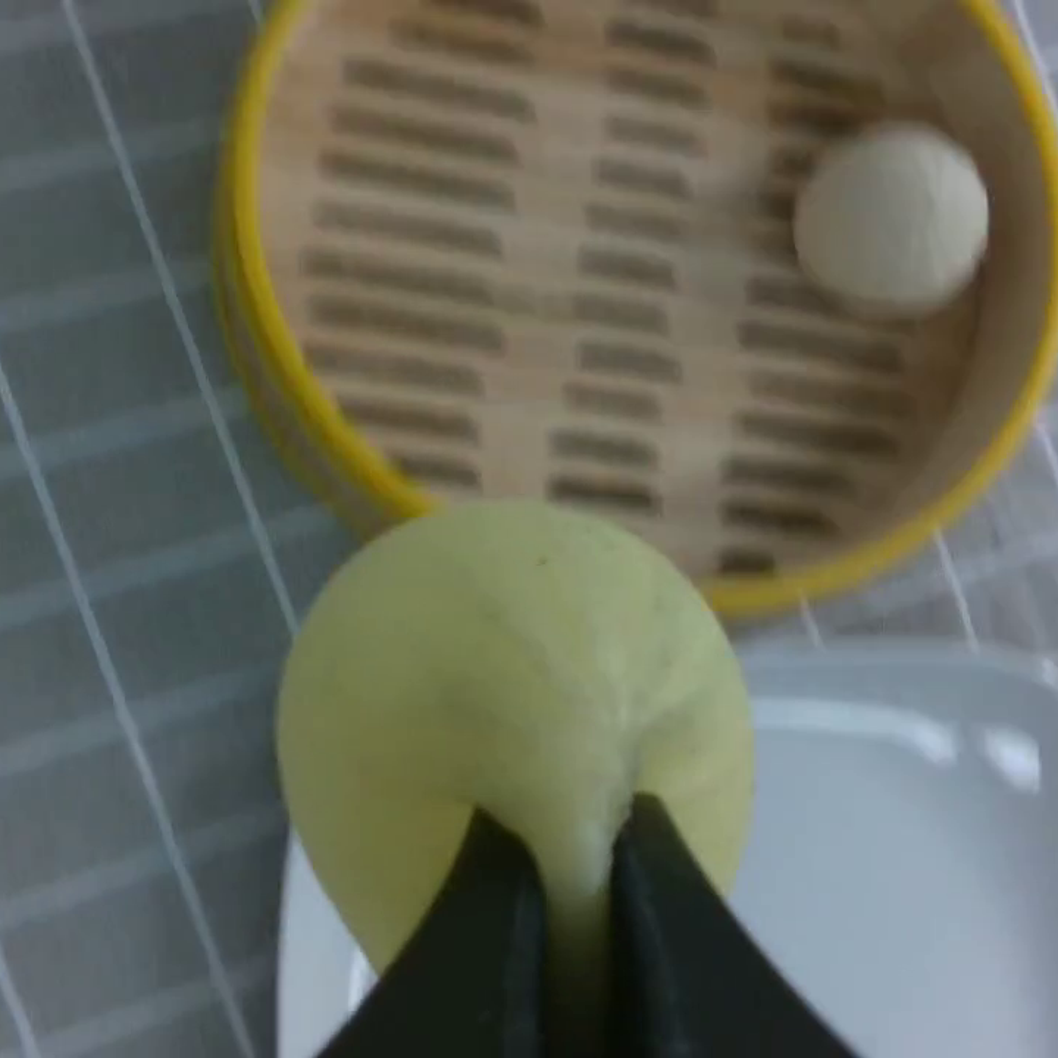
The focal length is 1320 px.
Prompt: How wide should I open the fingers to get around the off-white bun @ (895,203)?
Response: roughly 5.1 centimeters

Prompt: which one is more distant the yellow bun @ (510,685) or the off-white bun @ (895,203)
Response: the off-white bun

